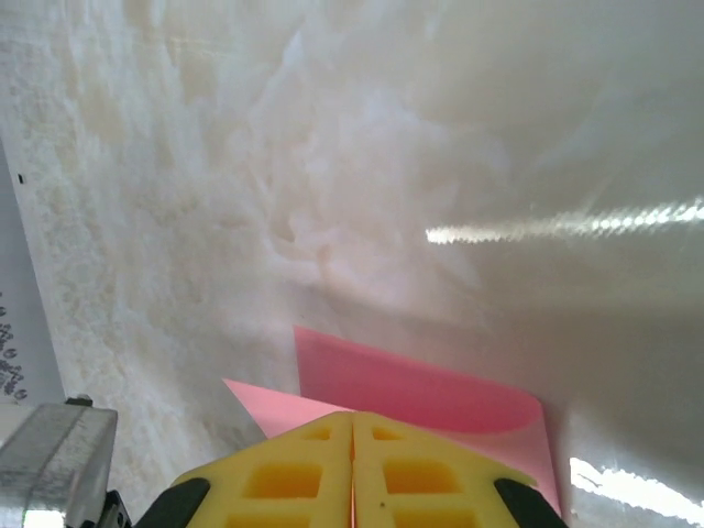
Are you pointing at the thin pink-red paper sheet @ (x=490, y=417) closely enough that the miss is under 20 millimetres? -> No.
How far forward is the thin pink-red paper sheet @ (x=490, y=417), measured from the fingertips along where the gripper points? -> I'd say 0.011 metres.
